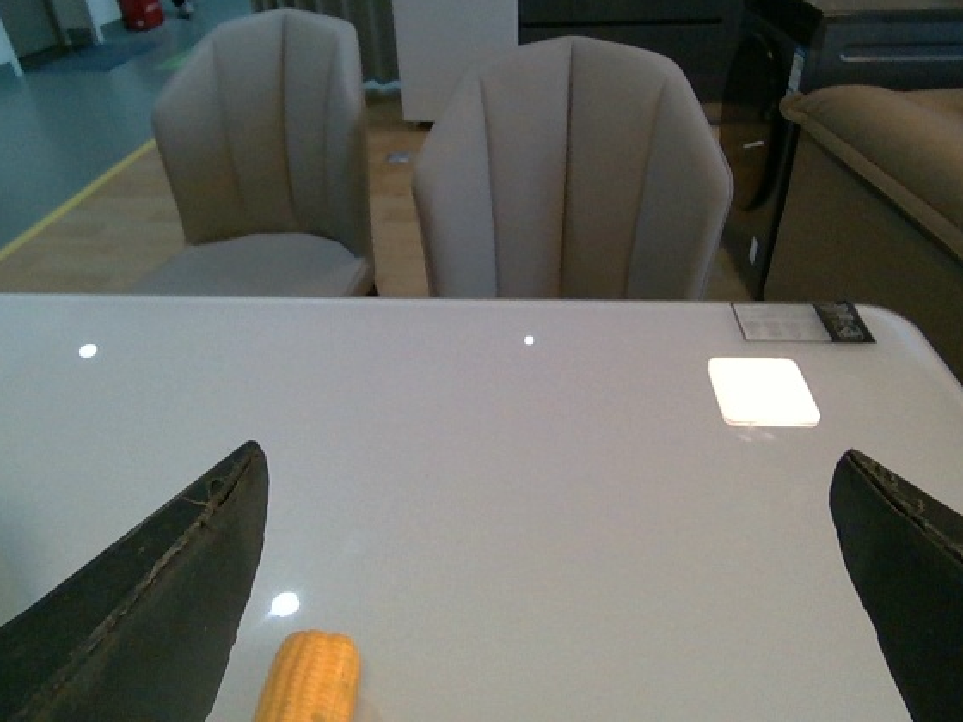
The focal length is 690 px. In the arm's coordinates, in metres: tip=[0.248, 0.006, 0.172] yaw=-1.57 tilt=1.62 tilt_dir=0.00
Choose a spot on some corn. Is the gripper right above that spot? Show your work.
Corn: pixel (310, 686)
Going straight down, the gripper lands: below the image
Error right in the image ≈ -0.116 m
Error up in the image ≈ 0.158 m
Image right, in the arm's axes = (cos(yaw), sin(yaw)) = (cos(-1.57), sin(-1.57)) = (0.001, -1.000)
Image up, in the arm's axes = (-sin(yaw), cos(yaw)) = (1.000, 0.001)
Move = error right × image right + error up × image up = -0.116 × (0.001, -1.000) + 0.158 × (1.000, 0.001) = (0.158, 0.116) m
Goal = tip + move = (0.248, 0.006) + (0.158, 0.116) = (0.406, 0.122) m
Length of the move = √(0.158² + 0.116²) = 0.196 m
Lined up (within 0.02 m)? 0.196 ≥ 0.02, so no
